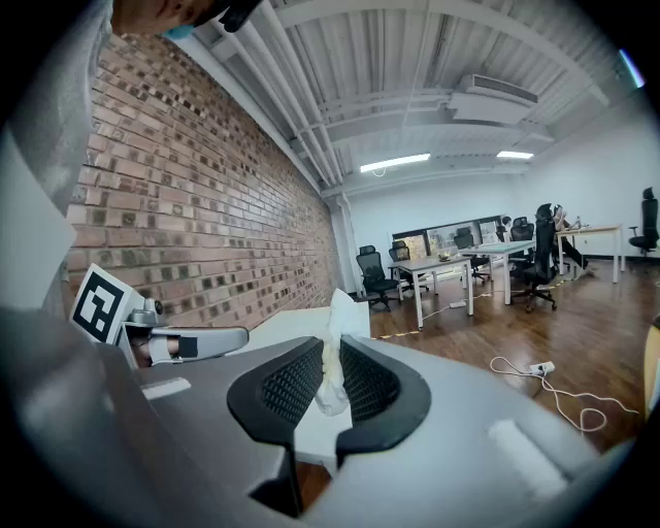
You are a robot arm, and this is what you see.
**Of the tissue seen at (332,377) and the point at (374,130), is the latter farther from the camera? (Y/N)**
Y

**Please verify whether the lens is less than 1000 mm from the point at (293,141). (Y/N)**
N

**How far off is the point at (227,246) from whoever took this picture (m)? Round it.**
0.68 m

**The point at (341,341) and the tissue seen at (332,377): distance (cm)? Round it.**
3 cm

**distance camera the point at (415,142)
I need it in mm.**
2325 mm

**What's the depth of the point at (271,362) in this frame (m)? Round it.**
0.07 m

